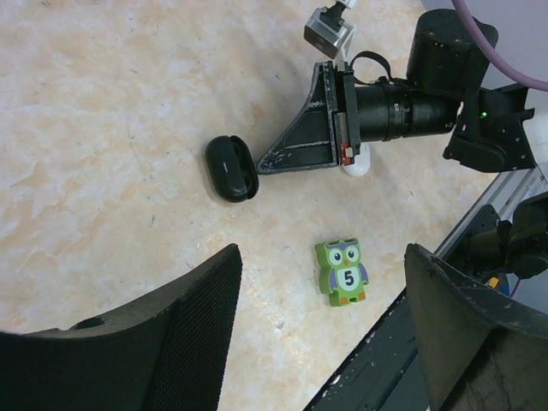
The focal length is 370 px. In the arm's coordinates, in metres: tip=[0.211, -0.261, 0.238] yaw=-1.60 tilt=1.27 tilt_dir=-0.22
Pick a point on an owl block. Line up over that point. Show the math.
Owl block: pixel (343, 274)
Spot straight below the gripper: (191, 299)
Gap right in the image ≈ 0.154 m
Gap up in the image ≈ 0.034 m
Image right, in the arm's axes = (cos(yaw), sin(yaw)) = (cos(-1.60), sin(-1.60)) = (-0.029, -1.000)
Image up, in the arm's axes = (-sin(yaw), cos(yaw)) = (1.000, -0.029)
Move = gap right · image right + gap up · image up = 0.154 · (-0.029, -1.000) + 0.034 · (1.000, -0.029) = (0.030, -0.155) m
New position = tip + move = (0.211, -0.261) + (0.030, -0.155) = (0.241, -0.416) m
Length of the move = √(0.030² + (-0.155)²) = 0.158 m
Already lined up (within 0.02 m)? 0.158 ≥ 0.02, so no
